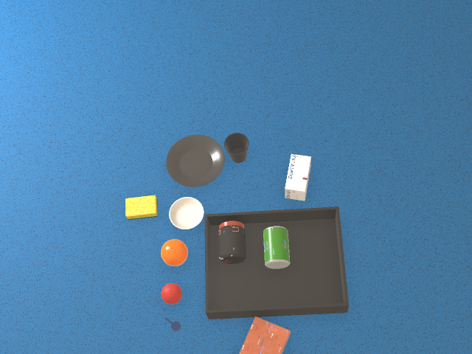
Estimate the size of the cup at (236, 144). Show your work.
True span: about 9.3 cm
Edge pixels: (236, 133), (236, 162)
Apparent span = 162 - 133 = 29 px
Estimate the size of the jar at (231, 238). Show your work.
True span: about 12.4 cm
Edge pixels: (231, 221), (232, 263)
Apparent span = sqrt((232 - 231)^2 + (263 - 221)^2) = 42 px
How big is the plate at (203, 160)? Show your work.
True span: about 18.7 cm
Edge pixels: (166, 160), (224, 160)
Apparent span = 224 - 166 = 58 px
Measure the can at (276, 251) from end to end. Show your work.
True span: about 12.3 cm
Edge pixels: (275, 226), (277, 268)
Apparent span = sqrt((277 - 275)^2 + (268 - 226)^2) = 42 px
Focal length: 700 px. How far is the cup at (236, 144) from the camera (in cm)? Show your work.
Depth = focal length * true span / apparent span = 700 * 9.3 / 29 = 224.5 cm
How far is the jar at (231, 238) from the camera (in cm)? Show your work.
Depth = focal length * true span / apparent span = 700 * 12.4 / 42 = 206.7 cm
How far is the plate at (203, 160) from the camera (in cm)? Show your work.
Depth = focal length * true span / apparent span = 700 * 18.7 / 58 = 225.7 cm
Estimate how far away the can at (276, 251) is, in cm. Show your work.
Depth = focal length * true span / apparent span = 700 * 12.3 / 42 = 205.0 cm
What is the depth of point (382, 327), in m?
1.995
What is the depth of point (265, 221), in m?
2.153
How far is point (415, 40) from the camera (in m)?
2.407
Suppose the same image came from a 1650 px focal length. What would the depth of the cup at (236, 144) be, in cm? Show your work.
Depth = focal length * true span / apparent span = 1650 * 9.3 / 29 = 529.1 cm
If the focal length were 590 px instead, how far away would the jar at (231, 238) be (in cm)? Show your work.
Depth = focal length * true span / apparent span = 590 * 12.4 / 42 = 174.2 cm
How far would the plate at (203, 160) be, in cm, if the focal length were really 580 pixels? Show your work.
Depth = focal length * true span / apparent span = 580 * 18.7 / 58 = 187.0 cm
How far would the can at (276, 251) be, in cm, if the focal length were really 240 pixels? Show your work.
Depth = focal length * true span / apparent span = 240 * 12.3 / 42 = 70.3 cm
